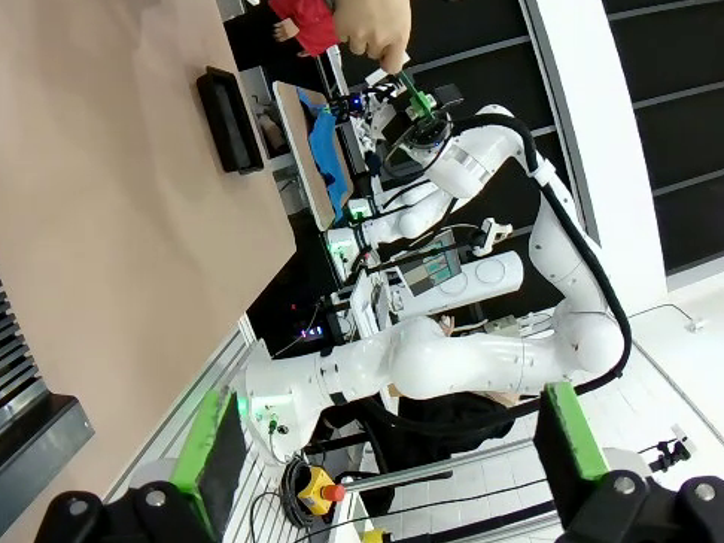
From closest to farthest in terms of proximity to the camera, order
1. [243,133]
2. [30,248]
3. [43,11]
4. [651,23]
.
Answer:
1. [30,248]
2. [43,11]
3. [243,133]
4. [651,23]

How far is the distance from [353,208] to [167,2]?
204.5 cm

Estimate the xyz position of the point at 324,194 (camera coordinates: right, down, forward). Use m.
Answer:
(-0.156, -0.310, 2.177)

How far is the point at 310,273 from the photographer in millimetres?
2037

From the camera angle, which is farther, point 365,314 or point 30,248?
point 365,314

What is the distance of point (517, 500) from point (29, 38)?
369.4cm

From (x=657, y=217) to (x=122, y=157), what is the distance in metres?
5.189

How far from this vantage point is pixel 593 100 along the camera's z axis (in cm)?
422.7

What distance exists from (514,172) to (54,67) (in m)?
4.679

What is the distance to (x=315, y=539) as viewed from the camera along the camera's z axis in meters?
1.100

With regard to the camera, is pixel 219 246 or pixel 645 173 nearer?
pixel 219 246

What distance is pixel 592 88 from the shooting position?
4200mm

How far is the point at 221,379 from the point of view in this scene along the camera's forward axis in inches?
36.85

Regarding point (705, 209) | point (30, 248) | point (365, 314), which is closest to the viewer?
point (30, 248)

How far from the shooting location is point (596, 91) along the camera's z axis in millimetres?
4206

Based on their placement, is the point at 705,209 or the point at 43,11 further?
the point at 705,209

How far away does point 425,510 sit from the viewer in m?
3.592

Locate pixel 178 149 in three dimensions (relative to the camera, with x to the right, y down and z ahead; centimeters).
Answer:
(-25.3, -16.3, 69.9)

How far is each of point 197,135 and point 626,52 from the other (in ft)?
15.439

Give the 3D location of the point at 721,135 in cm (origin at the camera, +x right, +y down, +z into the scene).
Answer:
(352.7, -131.5, 436.2)

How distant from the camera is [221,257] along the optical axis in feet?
2.487

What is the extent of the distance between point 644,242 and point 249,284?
182.46 inches

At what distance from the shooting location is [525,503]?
3.294m
